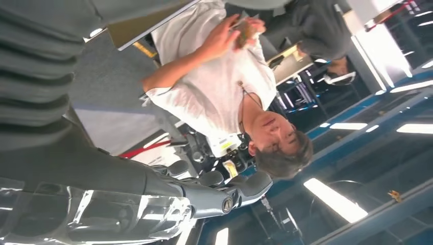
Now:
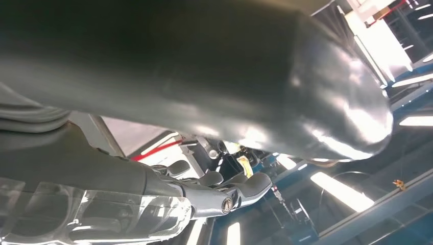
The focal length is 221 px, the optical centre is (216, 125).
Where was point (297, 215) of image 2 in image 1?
[285, 225]
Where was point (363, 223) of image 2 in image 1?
[355, 235]
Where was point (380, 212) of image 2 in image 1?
[374, 224]
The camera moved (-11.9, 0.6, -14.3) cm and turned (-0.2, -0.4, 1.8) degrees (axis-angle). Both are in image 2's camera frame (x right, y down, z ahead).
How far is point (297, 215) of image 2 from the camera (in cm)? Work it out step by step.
Match in image 1: (285, 225)
Lens distortion: small
Without the rotation = (285, 225) rotated by (0.2, 0.4, -1.8) degrees = (290, 222)
Parallax in x = 290 - 297 = -7 px, too small to triangulate
Depth ≈ 210.3 cm
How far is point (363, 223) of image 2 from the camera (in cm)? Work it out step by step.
Match in image 1: (355, 235)
Lens distortion: small
Without the rotation = (355, 235) rotated by (0.2, 0.4, -1.8) degrees = (360, 230)
Parallax in y = 230 - 223 = 7 px, too small to triangulate
Depth ≈ 211.6 cm
